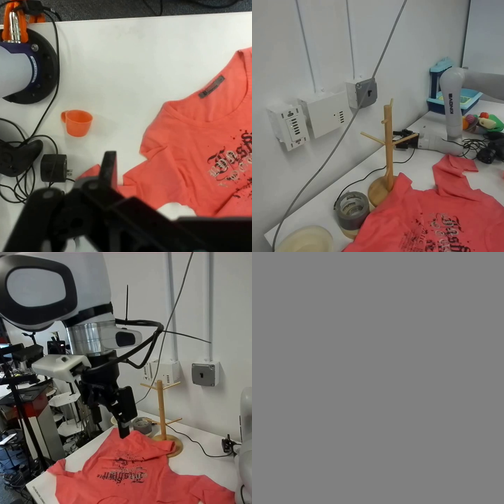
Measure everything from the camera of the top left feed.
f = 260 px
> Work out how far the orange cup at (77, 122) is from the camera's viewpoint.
approx. 20.8 in
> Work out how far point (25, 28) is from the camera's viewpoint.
approx. 20.2 in
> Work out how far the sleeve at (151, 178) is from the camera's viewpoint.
approx. 24.1 in
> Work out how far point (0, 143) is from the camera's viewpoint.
approx. 22.3 in
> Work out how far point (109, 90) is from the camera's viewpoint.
approx. 22.1 in
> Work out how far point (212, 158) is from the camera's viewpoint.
approx. 23.3 in
